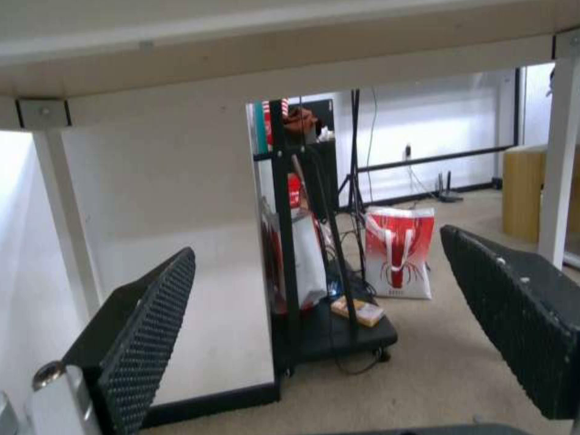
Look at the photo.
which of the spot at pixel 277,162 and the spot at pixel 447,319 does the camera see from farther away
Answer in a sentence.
The spot at pixel 447,319 is deeper.

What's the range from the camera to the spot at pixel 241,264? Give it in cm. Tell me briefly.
Around 87.3 cm.

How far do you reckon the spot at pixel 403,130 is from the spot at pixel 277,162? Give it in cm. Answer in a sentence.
I'd say 245.1 cm.

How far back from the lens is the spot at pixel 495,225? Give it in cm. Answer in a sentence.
The camera is 213.7 cm from the spot at pixel 495,225.

